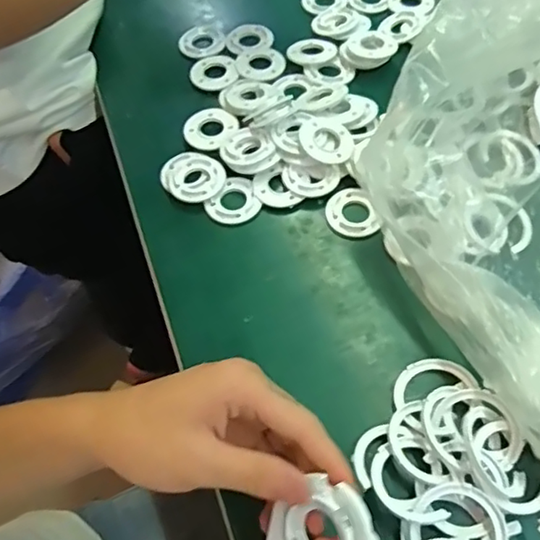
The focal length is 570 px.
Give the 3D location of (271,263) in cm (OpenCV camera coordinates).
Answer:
(0.1, -0.5, 42.5)

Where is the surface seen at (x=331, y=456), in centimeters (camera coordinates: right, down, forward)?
(3.0, 9.1, 28.0)

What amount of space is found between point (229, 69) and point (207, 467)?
37.9cm

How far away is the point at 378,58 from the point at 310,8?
11.7 centimetres

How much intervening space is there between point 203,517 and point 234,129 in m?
0.32

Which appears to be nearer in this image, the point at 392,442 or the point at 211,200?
the point at 392,442

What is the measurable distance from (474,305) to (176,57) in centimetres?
37.8

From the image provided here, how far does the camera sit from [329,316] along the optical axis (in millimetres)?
400

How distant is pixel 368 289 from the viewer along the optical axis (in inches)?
16.15

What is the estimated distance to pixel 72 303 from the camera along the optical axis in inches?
47.29

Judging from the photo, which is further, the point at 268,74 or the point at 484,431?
the point at 268,74

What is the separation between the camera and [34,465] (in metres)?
0.31

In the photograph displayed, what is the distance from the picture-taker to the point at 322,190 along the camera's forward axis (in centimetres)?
44.7

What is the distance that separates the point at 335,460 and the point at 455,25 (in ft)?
0.95

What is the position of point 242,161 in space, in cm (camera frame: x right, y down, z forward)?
(-2.2, -8.5, 44.7)

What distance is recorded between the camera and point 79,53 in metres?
0.53

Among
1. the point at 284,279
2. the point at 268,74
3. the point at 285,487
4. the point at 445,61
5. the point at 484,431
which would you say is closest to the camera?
the point at 285,487

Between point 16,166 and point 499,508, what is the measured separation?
48.2cm

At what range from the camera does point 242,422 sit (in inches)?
12.17

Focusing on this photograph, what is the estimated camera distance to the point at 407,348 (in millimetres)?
386

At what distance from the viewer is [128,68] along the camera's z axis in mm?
556

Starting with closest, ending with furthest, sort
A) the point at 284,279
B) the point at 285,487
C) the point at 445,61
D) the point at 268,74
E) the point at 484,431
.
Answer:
the point at 285,487
the point at 484,431
the point at 445,61
the point at 284,279
the point at 268,74

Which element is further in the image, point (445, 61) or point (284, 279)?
point (284, 279)
